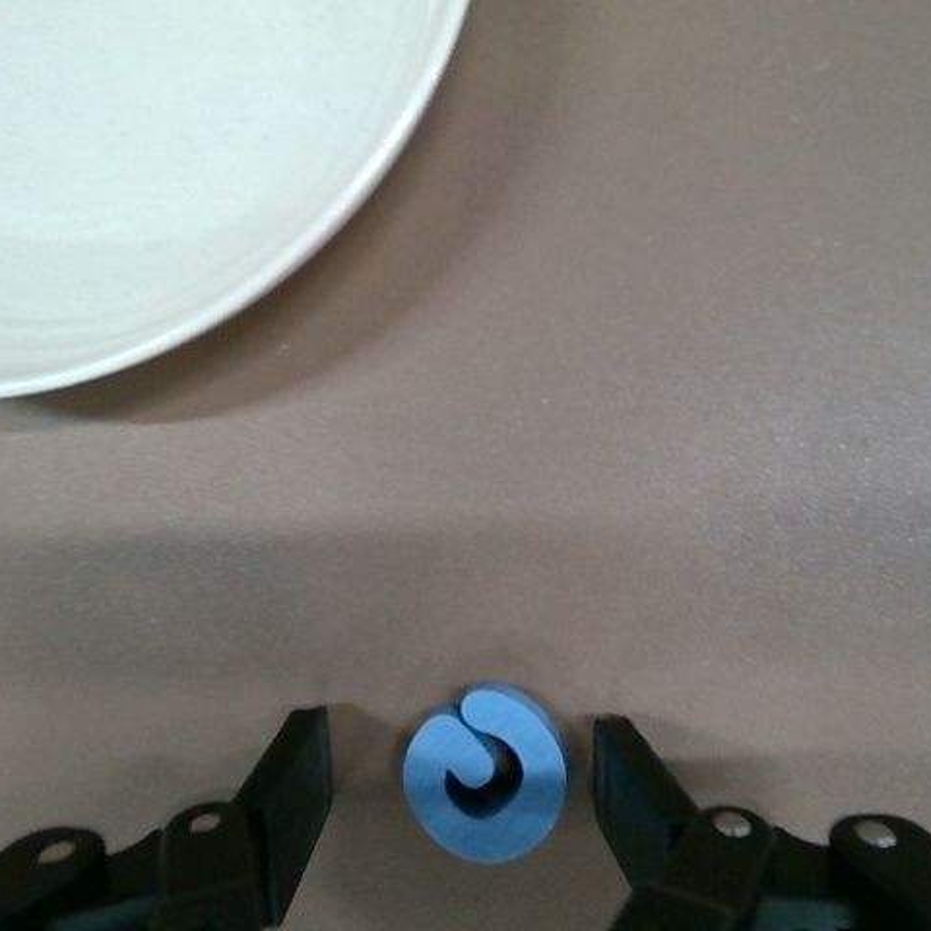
* **the plate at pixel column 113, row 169 distance (gripper tips):** 150 millimeters.
